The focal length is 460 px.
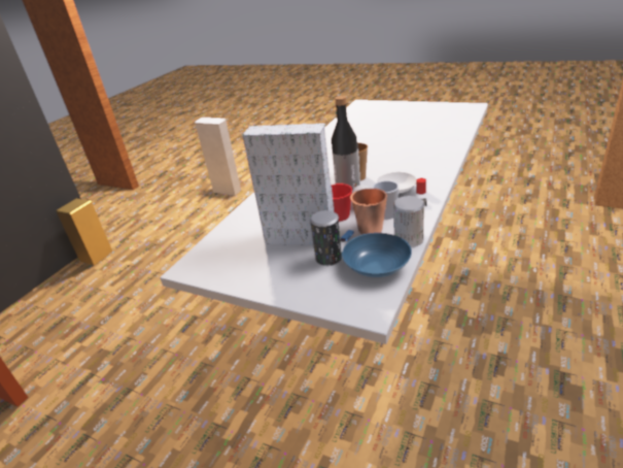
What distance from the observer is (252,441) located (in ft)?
5.008

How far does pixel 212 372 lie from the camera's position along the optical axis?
1793 millimetres

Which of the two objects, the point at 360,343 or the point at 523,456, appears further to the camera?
the point at 360,343

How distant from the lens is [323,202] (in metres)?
1.102

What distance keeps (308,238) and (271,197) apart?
14.5cm

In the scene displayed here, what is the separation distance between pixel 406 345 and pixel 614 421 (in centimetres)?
69.1

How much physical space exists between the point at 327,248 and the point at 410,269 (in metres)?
0.196

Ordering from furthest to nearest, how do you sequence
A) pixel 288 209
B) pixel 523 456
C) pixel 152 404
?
1. pixel 152 404
2. pixel 523 456
3. pixel 288 209

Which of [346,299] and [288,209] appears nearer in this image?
[346,299]

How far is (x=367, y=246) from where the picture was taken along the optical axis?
112.3 centimetres

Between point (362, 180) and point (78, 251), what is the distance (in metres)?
1.815

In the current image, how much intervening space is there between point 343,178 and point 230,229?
0.355 meters

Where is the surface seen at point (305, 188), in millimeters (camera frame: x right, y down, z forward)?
(-15, -110, 1091)

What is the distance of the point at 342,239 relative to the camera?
3.863 ft

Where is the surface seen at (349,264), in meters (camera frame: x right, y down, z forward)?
(0.089, 0.070, 1.062)

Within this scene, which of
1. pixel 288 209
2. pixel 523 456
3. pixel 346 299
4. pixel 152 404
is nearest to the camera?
pixel 346 299

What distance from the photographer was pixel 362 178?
1.450 metres

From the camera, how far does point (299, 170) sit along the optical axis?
1.068 meters

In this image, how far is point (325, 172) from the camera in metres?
1.072

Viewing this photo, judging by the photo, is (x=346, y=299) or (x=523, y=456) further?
(x=523, y=456)

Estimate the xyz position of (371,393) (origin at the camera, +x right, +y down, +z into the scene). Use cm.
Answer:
(21.3, 56.6, 163.2)

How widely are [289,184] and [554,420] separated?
115.7cm

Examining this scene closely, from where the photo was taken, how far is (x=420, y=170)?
1.466m
